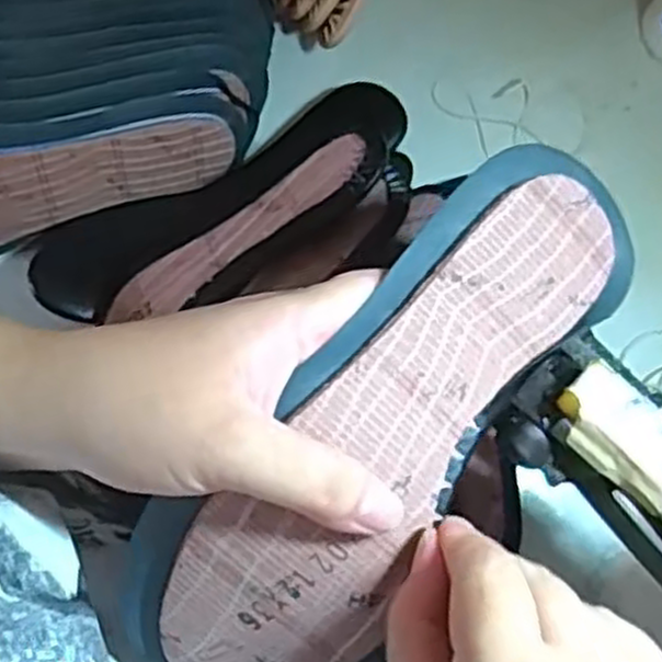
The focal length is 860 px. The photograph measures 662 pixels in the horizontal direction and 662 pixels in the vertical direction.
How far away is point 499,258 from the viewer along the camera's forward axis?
295mm

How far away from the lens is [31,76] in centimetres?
43.6

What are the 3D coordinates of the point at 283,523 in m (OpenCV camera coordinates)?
(-0.015, 0.061, 0.274)

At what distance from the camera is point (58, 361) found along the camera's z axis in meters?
0.263

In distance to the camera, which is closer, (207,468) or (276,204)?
(207,468)

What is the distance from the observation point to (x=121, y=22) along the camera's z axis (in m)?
0.454

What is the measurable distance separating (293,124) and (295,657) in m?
0.318

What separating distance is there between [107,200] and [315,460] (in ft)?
0.922

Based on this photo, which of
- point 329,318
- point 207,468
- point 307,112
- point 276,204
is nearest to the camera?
point 207,468

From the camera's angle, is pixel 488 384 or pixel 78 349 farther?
pixel 488 384

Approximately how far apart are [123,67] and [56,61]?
1.31 inches

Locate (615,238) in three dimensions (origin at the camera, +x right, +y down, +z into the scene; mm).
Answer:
(104, -34, 312)

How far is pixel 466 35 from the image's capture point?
53.1cm

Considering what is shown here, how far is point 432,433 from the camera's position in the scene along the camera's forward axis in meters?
0.285

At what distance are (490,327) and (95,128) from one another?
257mm

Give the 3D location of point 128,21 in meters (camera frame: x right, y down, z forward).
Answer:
(-0.107, -0.164, 0.455)

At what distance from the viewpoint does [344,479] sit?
0.259m

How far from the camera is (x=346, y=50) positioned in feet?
1.736

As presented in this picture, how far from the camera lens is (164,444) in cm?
24.6

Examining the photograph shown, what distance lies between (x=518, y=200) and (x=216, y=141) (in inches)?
9.10

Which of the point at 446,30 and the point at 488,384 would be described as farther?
the point at 446,30

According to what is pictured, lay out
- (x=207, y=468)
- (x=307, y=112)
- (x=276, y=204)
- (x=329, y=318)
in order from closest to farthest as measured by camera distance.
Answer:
1. (x=207, y=468)
2. (x=329, y=318)
3. (x=276, y=204)
4. (x=307, y=112)

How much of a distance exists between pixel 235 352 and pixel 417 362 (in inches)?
2.46
